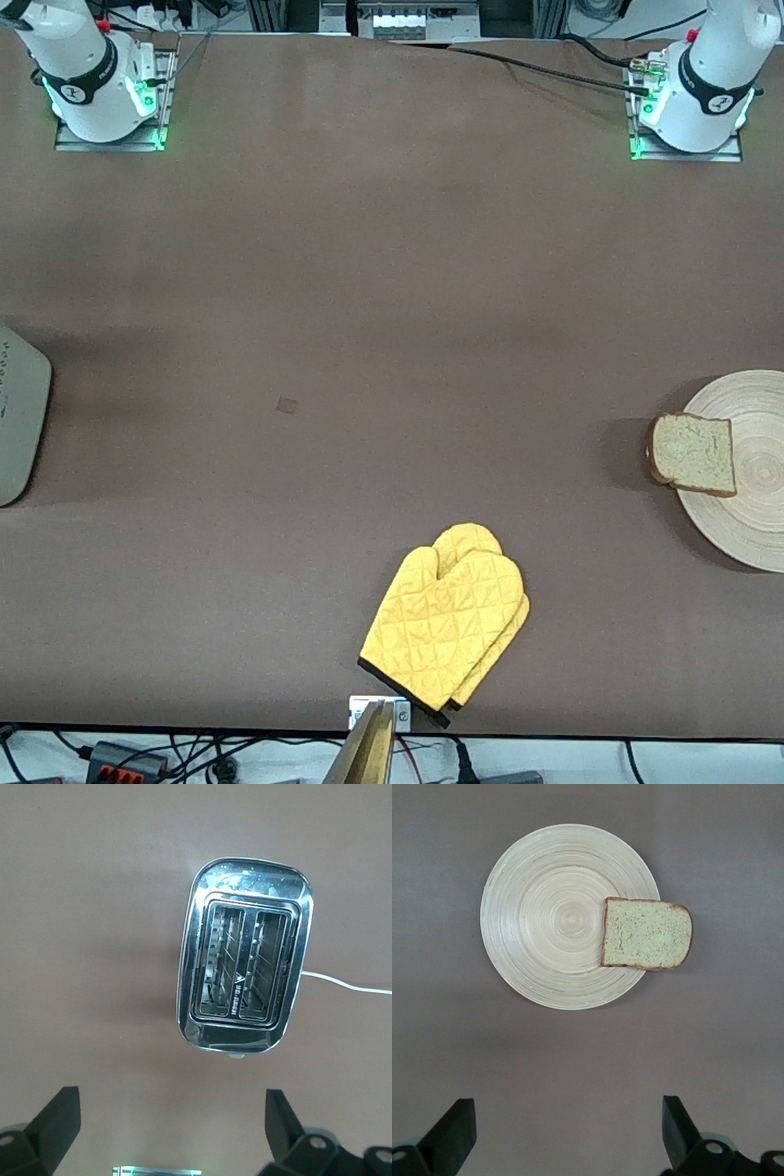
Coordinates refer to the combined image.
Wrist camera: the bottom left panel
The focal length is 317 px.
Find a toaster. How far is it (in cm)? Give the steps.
Pixel: (245, 976)
Endpoints: (226, 1052), (258, 859)
Size in the image = √((258 - 226)² + (1052 - 859)²) = 196 px
Physical size ≈ 24.9 cm
Depth = focal length · physical size / size in the image = 317 · 24.9 / 196 = 40.3 cm
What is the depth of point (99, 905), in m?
0.550
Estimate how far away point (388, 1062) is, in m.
0.640
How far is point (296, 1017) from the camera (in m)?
0.610
